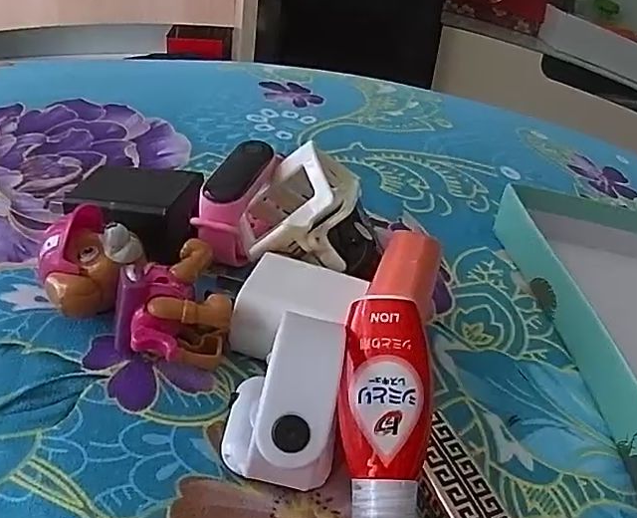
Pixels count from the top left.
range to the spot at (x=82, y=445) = 0.166 meters
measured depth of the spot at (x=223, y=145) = 0.355 meters
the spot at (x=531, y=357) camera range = 0.256 meters
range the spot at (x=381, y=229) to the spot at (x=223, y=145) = 0.106 meters
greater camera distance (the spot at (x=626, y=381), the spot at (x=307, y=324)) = The spot at (x=626, y=381)
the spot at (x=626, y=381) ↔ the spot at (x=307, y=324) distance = 0.134 meters
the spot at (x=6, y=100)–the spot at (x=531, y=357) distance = 0.368 meters
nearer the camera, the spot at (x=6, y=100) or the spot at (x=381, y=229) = The spot at (x=381, y=229)
